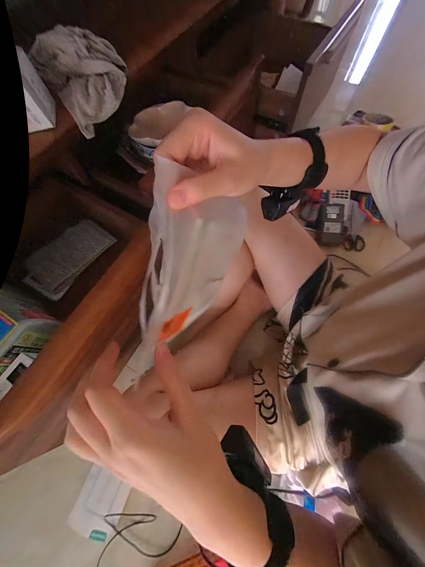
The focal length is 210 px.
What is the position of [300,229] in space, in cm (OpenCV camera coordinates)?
(20.4, -12.5, 48.4)

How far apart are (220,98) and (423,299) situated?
2.505ft

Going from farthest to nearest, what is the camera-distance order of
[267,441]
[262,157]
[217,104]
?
[217,104] > [267,441] > [262,157]

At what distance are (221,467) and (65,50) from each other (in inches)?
22.75

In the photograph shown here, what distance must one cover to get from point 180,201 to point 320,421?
37.9cm

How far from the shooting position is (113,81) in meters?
0.368

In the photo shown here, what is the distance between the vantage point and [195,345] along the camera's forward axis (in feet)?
1.479

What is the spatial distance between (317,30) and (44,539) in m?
1.522

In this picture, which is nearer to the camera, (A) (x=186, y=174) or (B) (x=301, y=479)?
(A) (x=186, y=174)

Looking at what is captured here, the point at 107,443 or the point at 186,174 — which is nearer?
the point at 107,443

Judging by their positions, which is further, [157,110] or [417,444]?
[157,110]

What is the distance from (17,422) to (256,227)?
1.641 ft

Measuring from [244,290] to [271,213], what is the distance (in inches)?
10.27

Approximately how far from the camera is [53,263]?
50.8cm

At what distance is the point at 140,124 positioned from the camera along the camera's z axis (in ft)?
1.939

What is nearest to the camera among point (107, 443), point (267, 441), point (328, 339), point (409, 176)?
point (107, 443)

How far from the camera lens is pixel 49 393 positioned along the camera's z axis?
0.285m

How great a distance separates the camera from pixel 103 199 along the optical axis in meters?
0.498

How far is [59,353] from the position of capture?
285 millimetres

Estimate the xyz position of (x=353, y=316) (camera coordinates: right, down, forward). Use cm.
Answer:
(19.5, 4.6, 29.0)

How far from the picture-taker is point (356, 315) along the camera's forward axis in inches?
11.20

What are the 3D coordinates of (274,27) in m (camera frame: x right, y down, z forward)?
(0.192, -0.797, 0.653)

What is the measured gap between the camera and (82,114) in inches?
13.88
